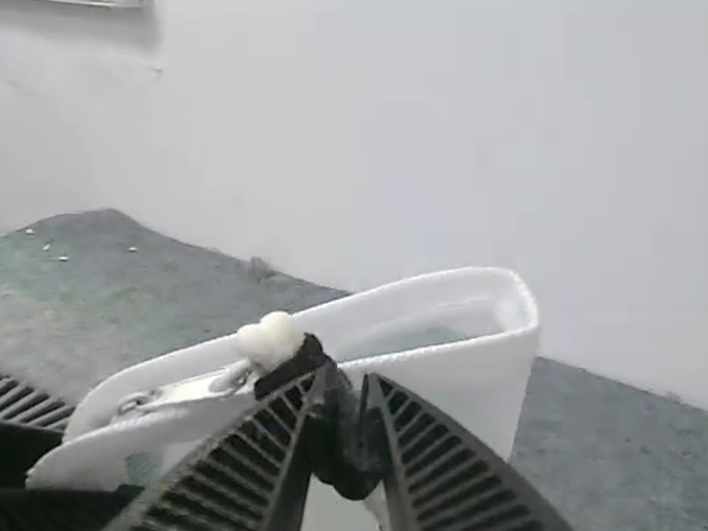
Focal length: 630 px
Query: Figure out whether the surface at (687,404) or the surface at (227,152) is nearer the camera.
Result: the surface at (687,404)
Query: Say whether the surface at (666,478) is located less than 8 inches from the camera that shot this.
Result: no
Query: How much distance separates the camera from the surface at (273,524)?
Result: roughly 3.7 inches
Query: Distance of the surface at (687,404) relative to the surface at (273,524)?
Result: roughly 19.6 inches
